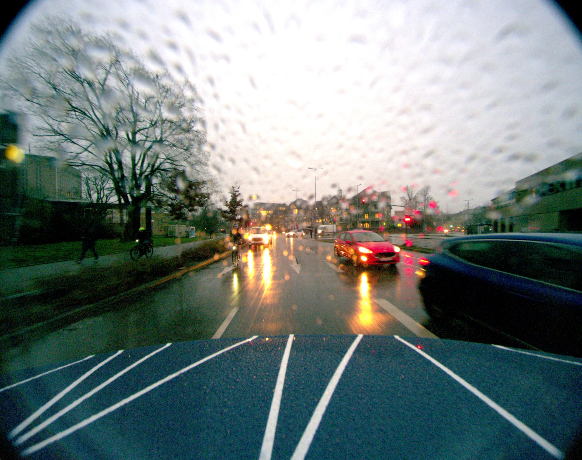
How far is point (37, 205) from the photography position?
2179 centimetres

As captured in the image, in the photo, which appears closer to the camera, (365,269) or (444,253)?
(444,253)

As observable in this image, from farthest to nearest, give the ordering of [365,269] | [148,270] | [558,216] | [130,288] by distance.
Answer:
[558,216], [365,269], [148,270], [130,288]

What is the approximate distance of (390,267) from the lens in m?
7.41

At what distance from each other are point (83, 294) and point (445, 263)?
7.70 m

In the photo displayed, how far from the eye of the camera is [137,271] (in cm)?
633

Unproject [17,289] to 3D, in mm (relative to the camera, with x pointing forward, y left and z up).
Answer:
(4366, 5871, -1219)

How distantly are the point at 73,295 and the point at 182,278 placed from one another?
3080 mm

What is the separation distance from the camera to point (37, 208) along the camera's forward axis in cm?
2175

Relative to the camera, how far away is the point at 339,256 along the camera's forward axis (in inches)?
399

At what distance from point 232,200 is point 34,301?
17.5 m

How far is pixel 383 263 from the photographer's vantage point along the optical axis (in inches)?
292

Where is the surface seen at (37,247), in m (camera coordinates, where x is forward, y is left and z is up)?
(15.98, 19.92, -1.19)

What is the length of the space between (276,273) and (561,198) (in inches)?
1135

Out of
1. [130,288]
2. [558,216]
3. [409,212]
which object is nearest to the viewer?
[130,288]

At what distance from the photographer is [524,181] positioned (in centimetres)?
2566

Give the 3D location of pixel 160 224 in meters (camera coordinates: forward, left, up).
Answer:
(51.23, 33.08, 1.94)

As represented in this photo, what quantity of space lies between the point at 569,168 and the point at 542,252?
28357mm

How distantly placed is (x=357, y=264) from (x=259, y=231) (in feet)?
56.0

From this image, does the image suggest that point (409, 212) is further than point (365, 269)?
Yes

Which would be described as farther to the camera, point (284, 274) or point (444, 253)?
point (284, 274)

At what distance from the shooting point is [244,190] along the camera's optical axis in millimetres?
21281

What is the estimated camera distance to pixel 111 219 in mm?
28196
